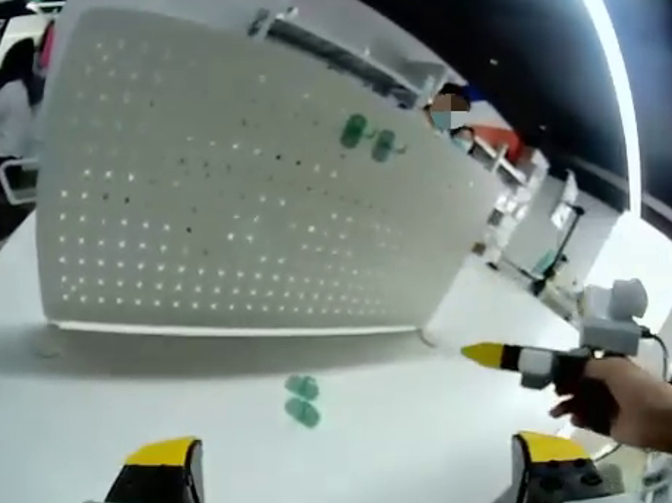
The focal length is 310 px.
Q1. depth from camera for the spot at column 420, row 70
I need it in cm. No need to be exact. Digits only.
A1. 270

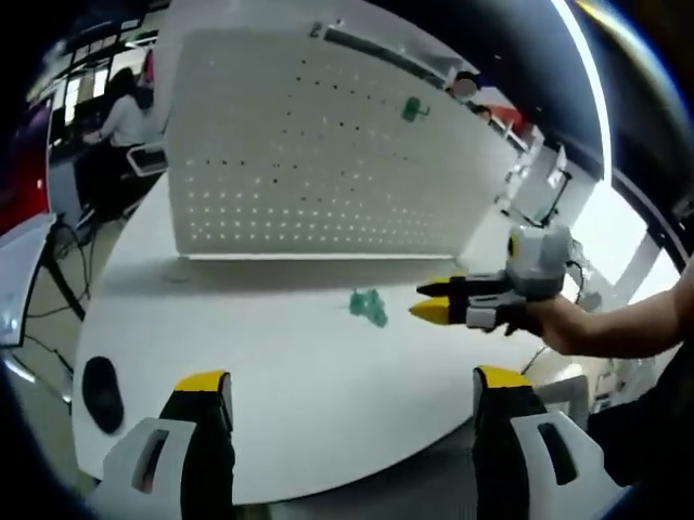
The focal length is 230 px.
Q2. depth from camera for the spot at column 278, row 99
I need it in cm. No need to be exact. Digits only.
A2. 23

